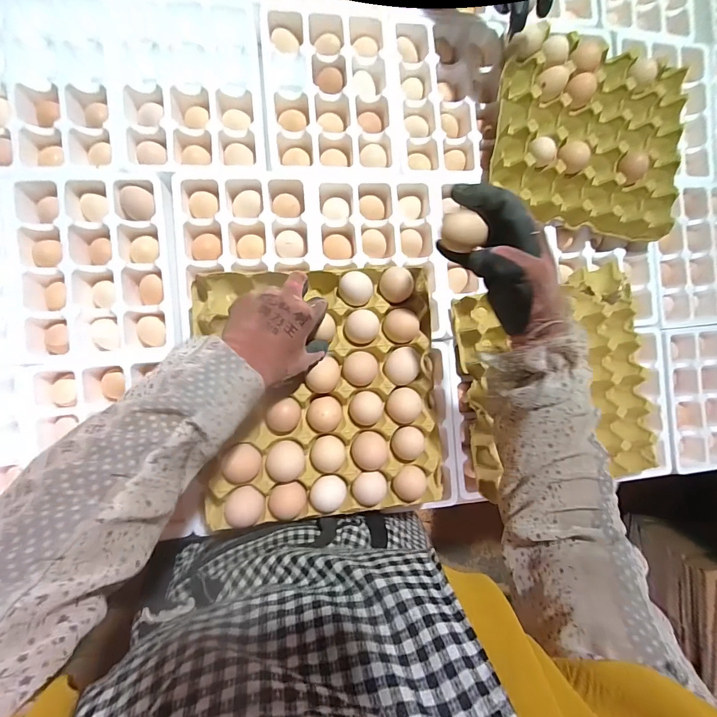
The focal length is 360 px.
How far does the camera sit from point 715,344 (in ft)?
2.09

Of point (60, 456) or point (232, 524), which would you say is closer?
point (60, 456)

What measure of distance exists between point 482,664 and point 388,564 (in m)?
0.08

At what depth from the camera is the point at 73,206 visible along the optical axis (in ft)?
1.60

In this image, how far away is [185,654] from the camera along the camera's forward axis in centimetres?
19.9

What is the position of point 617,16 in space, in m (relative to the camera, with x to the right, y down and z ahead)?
(0.447, -0.588, 0.614)

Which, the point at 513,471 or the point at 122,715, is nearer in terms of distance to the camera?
the point at 122,715

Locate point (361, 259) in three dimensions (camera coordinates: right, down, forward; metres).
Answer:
(0.005, -0.143, 0.522)

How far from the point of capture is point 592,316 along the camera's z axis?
0.53 metres

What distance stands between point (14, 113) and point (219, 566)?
62.5 centimetres

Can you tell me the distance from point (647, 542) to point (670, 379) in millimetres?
1283

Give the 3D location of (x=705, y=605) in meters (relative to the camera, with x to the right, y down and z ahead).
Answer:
(1.216, 0.864, 1.228)

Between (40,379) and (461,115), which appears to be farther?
(461,115)

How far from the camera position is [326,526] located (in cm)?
43.0

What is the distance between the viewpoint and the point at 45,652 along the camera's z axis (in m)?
0.19

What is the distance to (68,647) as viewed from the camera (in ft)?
0.67

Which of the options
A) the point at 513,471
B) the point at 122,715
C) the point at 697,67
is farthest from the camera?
the point at 697,67

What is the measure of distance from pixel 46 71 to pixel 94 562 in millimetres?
617

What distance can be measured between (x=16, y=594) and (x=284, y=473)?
0.779 ft

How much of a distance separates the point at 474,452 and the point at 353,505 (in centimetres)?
21.0

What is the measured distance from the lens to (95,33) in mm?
499

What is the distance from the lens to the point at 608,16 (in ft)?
2.01

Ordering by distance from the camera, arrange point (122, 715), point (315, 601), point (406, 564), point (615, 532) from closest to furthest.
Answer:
point (122, 715) → point (315, 601) → point (406, 564) → point (615, 532)
